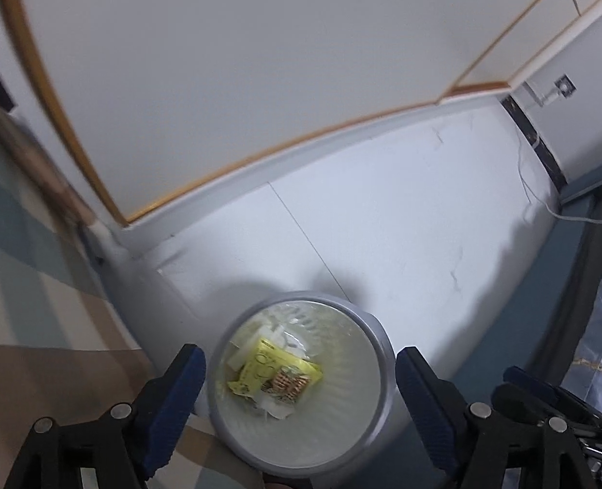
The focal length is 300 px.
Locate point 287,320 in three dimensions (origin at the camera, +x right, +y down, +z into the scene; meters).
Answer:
(-0.019, 0.113, 0.434)

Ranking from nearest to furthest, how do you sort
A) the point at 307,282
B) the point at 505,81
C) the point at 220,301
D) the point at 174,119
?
the point at 174,119 < the point at 220,301 < the point at 307,282 < the point at 505,81

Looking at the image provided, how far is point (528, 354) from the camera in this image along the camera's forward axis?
0.404m

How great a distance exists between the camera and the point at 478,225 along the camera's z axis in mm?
736

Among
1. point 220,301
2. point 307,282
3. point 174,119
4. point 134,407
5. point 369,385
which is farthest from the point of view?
point 307,282

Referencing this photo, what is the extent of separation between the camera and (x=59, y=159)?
0.631ft

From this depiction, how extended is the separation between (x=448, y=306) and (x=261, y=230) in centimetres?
45.1

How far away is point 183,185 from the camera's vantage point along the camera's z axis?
40.8 cm

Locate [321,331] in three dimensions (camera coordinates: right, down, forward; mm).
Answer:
(30, 126, 420)

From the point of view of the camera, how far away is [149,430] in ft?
0.194

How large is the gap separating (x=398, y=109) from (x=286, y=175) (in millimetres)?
303

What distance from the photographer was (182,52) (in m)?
0.198

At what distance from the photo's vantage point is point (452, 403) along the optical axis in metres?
0.071

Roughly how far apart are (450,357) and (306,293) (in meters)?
0.479

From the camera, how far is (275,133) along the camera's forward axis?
437 mm

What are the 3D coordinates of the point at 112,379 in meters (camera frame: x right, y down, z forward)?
(-0.139, 0.095, 0.171)

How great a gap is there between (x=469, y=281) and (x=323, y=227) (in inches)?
15.89

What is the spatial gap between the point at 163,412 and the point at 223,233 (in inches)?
19.25

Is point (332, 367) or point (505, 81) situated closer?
point (332, 367)

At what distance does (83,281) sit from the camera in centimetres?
23.5

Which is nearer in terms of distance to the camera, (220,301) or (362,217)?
(220,301)

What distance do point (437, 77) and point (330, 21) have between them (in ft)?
1.341

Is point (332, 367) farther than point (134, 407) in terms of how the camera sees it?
Yes
